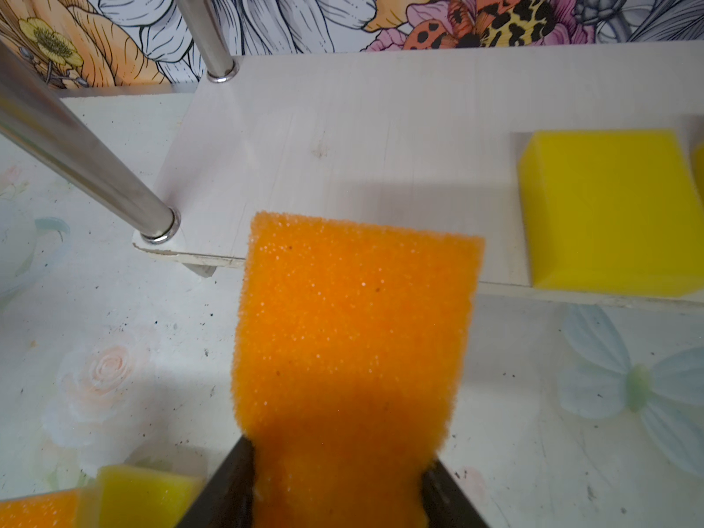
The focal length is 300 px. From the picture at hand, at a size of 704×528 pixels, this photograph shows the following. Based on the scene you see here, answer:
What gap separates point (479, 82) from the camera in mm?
248

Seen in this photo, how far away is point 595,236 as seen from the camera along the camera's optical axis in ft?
0.544

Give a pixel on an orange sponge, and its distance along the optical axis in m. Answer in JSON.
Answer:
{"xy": [354, 320], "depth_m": 0.082}

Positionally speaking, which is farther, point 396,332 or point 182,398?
point 182,398

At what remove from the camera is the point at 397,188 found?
0.700 feet

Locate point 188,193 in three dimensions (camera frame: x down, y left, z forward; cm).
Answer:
(-5.0, 12.7, 22.2)

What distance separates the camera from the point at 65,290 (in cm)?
27.0

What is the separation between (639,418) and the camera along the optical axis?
0.683 ft

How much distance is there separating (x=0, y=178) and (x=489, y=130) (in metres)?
0.547

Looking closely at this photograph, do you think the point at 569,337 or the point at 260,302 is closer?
the point at 260,302

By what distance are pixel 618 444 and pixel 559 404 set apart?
0.038 metres

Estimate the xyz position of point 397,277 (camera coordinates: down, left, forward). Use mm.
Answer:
(4, -12, 84)

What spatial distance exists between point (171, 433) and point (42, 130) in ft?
0.657

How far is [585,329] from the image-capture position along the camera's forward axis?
23.3cm

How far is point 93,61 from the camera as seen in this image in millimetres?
392

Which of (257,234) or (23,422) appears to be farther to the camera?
(23,422)

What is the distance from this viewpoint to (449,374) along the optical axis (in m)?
0.081
